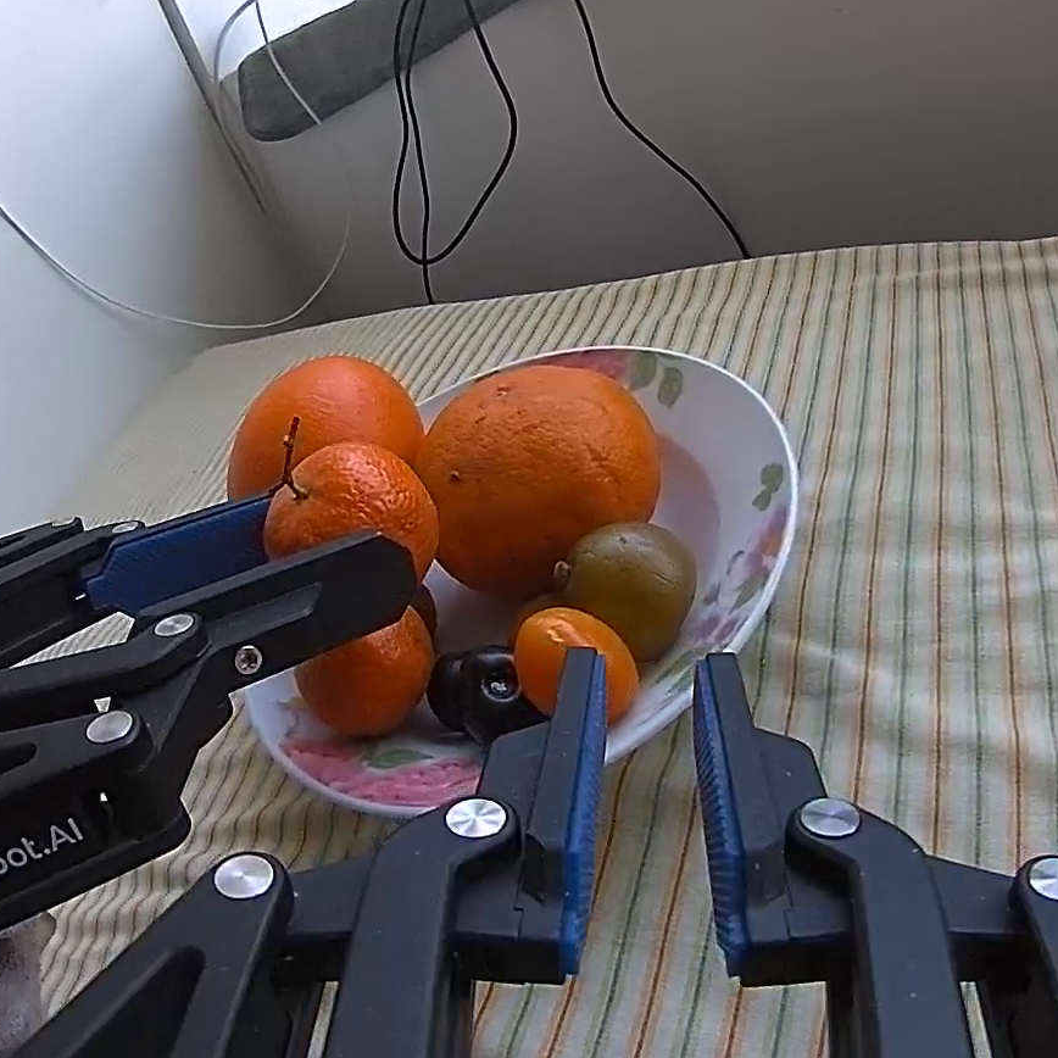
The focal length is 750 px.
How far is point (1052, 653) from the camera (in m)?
0.165
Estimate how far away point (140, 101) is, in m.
0.460
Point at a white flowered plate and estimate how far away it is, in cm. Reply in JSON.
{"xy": [727, 447], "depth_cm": 22.1}
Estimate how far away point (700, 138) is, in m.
0.446
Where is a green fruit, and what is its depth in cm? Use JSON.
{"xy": [631, 574], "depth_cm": 17.2}
